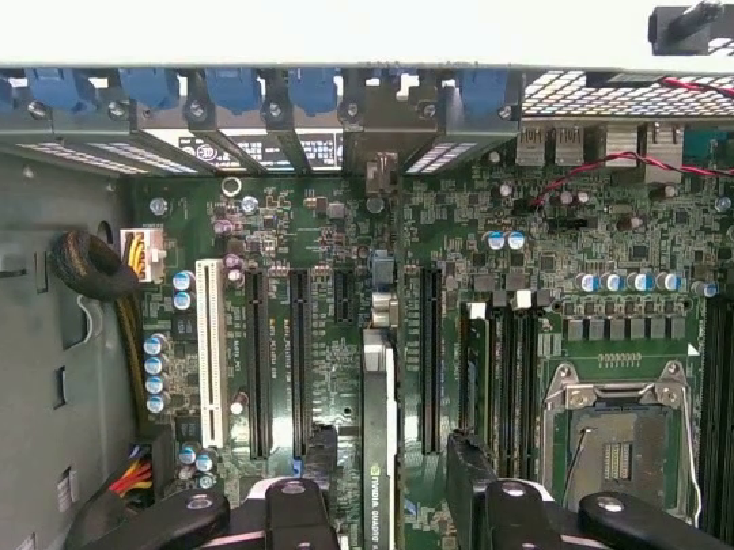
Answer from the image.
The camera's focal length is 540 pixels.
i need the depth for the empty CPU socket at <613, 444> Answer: 0.265 m
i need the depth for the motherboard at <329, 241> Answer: 0.252 m
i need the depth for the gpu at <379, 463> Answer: 0.189 m
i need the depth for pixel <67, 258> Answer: 0.184 m
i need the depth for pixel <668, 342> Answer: 0.264 m
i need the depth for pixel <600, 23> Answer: 0.102 m
